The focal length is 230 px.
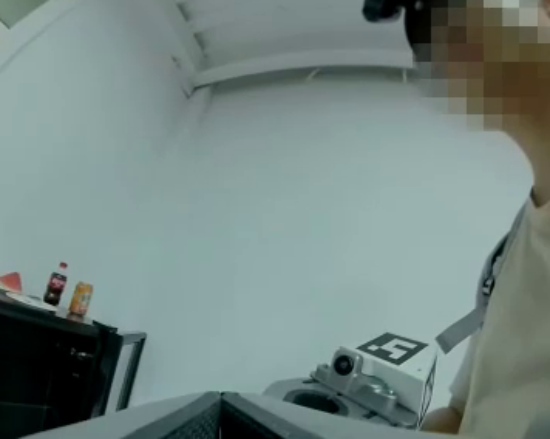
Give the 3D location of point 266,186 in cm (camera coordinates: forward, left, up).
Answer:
(112.3, 3.7, 15.5)

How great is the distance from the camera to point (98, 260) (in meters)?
0.81

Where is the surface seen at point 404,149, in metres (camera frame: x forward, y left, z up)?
(1.136, -0.620, 0.352)

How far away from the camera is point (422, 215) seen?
943 mm

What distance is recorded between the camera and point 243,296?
86.3 cm

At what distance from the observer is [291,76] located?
1.62 metres

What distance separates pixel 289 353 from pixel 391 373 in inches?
26.17

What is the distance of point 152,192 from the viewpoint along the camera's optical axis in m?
1.18

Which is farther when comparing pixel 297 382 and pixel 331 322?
pixel 331 322

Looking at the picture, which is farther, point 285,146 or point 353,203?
point 285,146

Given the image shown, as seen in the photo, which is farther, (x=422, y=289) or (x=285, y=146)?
(x=285, y=146)

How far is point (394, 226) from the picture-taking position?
3.068 ft

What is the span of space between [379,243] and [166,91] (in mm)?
1473

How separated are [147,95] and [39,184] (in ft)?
2.73

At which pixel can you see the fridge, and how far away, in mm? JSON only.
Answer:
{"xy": [33, 374], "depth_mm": 388}

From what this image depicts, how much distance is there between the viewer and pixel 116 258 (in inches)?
35.85

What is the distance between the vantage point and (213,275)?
92.4 centimetres

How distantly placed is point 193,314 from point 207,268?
8.17 inches
